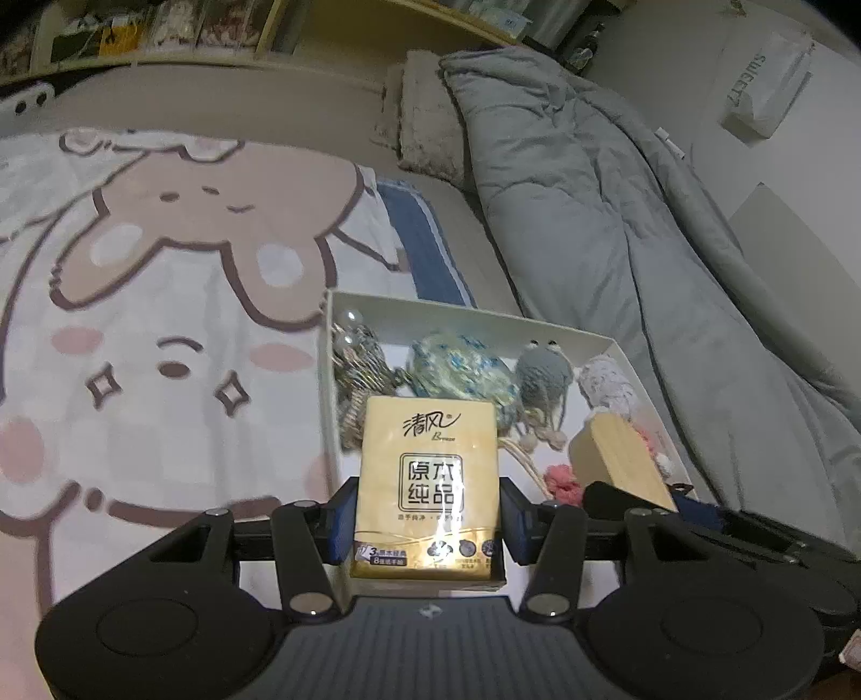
> In this picture, how far from the camera is the yellow tissue pack at [429, 480]? A rough figure will do.
14 cm
> How far is the yellow tissue pack at [429, 480] from the grey duvet at [611, 242]? A rough figure will do.
50 cm
> Which is nearer in depth, the grey duvet at [611, 242] or the bunny-print blanket at [166, 268]?
the bunny-print blanket
